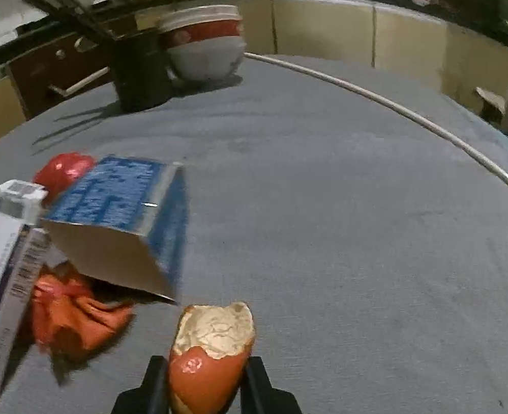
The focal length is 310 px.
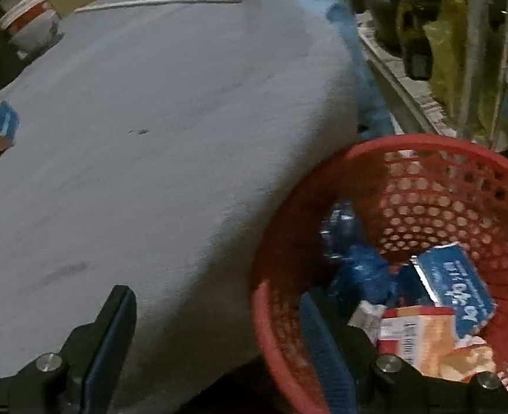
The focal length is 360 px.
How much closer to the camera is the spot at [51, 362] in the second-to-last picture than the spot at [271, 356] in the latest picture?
3.2in
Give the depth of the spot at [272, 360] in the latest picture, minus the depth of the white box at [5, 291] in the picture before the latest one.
3.5in
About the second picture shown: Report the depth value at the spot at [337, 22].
~12.6in
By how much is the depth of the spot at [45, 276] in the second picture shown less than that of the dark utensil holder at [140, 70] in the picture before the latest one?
4.8in
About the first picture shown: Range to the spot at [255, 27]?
~48.8in
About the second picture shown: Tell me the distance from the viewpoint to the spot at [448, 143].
~10.3in
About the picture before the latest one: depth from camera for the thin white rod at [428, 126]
~12.4in
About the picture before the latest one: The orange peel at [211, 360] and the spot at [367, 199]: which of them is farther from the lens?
the spot at [367, 199]
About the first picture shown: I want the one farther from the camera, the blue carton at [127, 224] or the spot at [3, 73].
the spot at [3, 73]
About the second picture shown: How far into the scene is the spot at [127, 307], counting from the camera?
~4.0in
